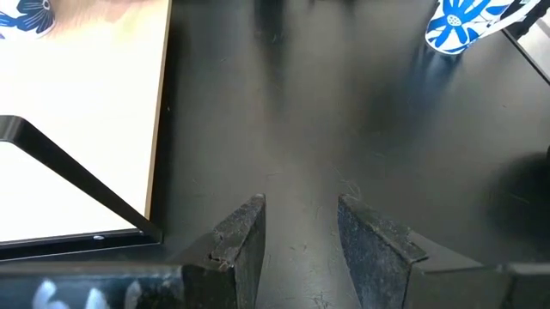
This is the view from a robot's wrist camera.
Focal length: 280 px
[request] how much the gripper must go left-right, up-down and front-back for touching the white patterned mug at <27, 17>? Measure in millimeters. Tell me briefly.
[reply] That's 271mm to the left, 94mm up and 223mm forward.
